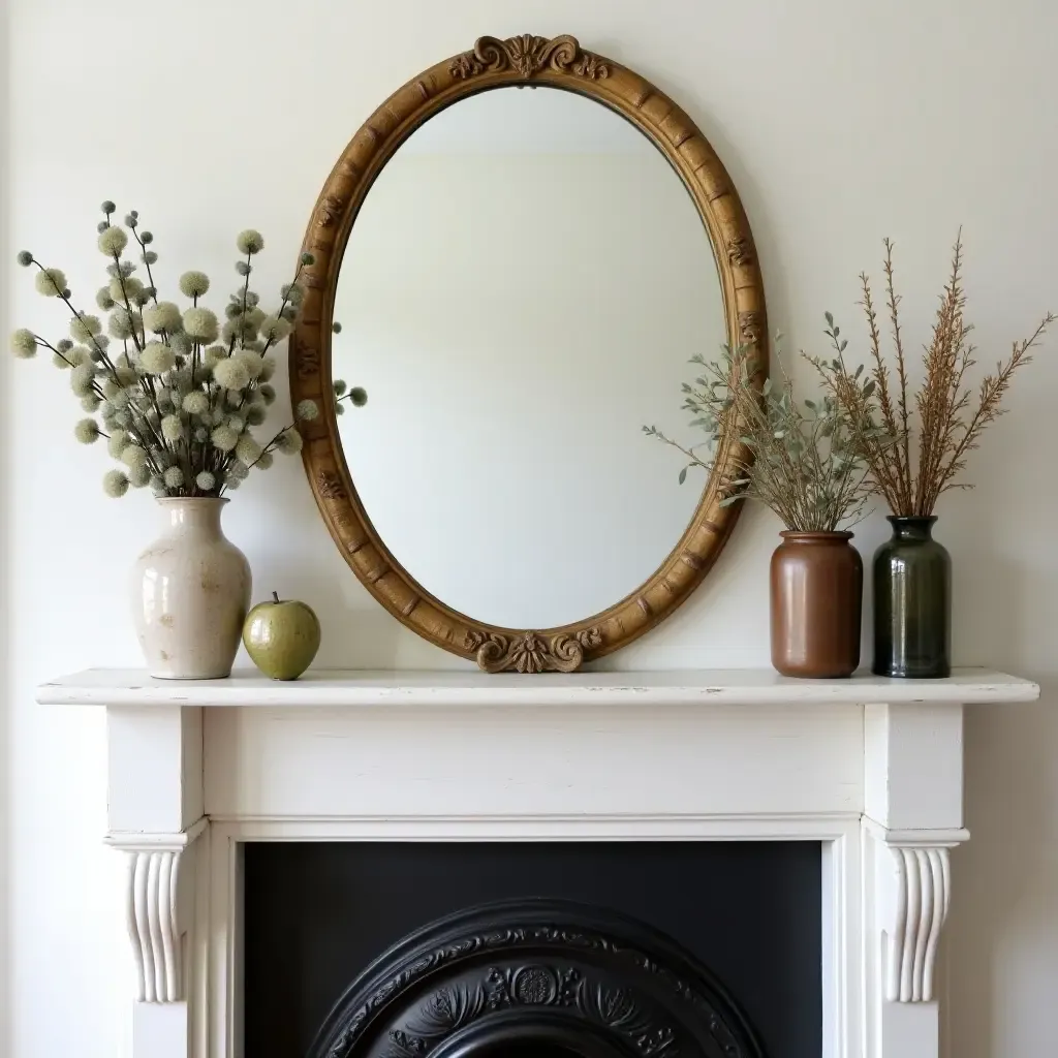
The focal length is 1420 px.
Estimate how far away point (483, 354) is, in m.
1.85
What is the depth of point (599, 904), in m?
1.85
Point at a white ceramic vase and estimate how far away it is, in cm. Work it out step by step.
Location: (190, 593)
Edge pixels: (188, 678), (192, 498)
Size in pixels = √((192 - 188)² + (678 - 498)²) = 180 px
True size ≈ 21.7 cm
Distance from the camera = focal length × true size / size in pixels = 1420 × 21.7 / 180 = 171.2 cm
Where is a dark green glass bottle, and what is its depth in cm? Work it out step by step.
Location: (912, 603)
Edge pixels: (912, 519), (912, 677)
Size in pixels = 677 - 519 = 158 px
True size ≈ 19.5 cm
Distance from the camera = focal length × true size / size in pixels = 1420 × 19.5 / 158 = 175.3 cm
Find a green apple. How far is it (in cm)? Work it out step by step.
Location: (281, 636)
Edge pixels: (273, 591), (289, 678)
Size in pixels = √((289 - 273)² + (678 - 591)²) = 88 px
True size ≈ 10.5 cm
Distance from the camera = focal length × true size / size in pixels = 1420 × 10.5 / 88 = 169.4 cm
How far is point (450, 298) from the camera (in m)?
1.85
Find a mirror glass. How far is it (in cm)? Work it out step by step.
Location: (523, 356)
Edge pixels: (519, 627), (531, 90)
Size in pixels = √((531 - 519)² + (627 - 90)²) = 537 px
True size ≈ 70.0 cm
Distance from the camera = focal length × true size / size in pixels = 1420 × 70.0 / 537 = 185.1 cm
